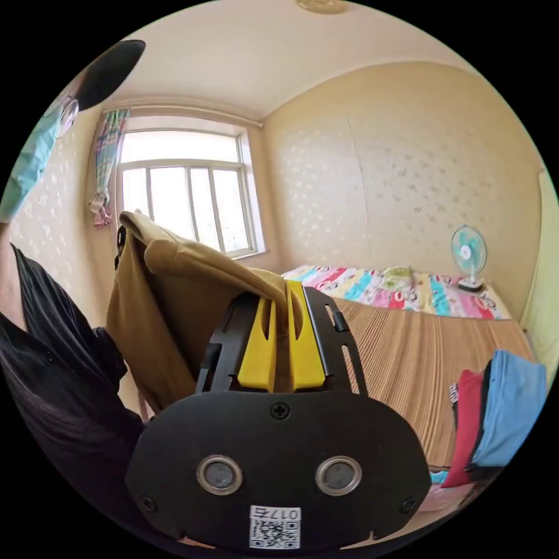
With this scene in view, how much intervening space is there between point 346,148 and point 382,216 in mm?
900

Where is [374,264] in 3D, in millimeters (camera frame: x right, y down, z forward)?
(1102, -246, 1701)

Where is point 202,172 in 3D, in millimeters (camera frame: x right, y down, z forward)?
(-1106, -1644, 1896)

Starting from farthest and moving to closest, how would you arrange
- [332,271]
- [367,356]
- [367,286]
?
[332,271] > [367,286] > [367,356]

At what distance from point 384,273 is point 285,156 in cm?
212.5

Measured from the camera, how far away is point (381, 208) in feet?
4.694

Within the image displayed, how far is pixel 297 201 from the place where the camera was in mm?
2170

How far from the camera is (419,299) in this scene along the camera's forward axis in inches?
37.41

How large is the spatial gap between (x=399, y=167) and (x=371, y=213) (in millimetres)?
608

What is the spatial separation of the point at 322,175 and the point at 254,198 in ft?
3.538

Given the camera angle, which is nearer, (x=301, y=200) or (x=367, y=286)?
(x=367, y=286)

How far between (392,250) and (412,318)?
3.327 ft

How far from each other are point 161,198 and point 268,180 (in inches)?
64.31

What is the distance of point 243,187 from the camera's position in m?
2.339

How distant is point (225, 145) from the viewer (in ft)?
6.477

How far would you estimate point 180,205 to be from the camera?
1.783 metres

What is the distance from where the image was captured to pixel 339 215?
181.0 centimetres

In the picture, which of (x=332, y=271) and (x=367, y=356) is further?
(x=332, y=271)

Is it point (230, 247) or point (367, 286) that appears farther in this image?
point (230, 247)

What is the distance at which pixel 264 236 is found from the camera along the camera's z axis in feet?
8.086

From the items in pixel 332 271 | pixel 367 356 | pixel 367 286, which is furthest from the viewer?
pixel 332 271

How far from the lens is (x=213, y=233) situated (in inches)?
85.04

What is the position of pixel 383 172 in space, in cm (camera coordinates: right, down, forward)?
(108.6, -117.5, 125.0)
